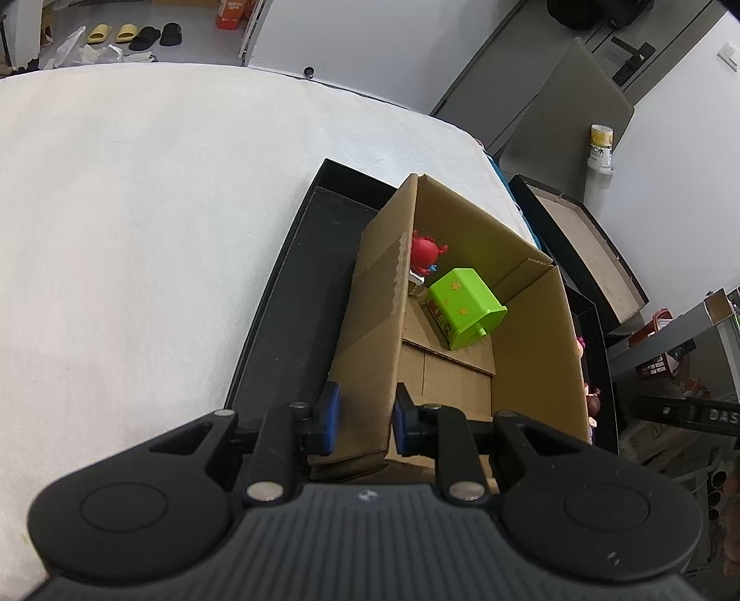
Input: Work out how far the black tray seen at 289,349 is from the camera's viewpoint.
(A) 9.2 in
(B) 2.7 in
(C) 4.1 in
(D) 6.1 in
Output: A
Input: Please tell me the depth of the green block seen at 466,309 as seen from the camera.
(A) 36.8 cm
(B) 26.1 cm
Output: B
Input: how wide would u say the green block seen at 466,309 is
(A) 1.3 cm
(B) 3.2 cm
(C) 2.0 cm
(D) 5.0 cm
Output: D
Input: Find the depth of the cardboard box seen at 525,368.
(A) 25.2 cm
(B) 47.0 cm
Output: A
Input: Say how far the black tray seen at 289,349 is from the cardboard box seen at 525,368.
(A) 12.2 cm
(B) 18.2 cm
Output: B
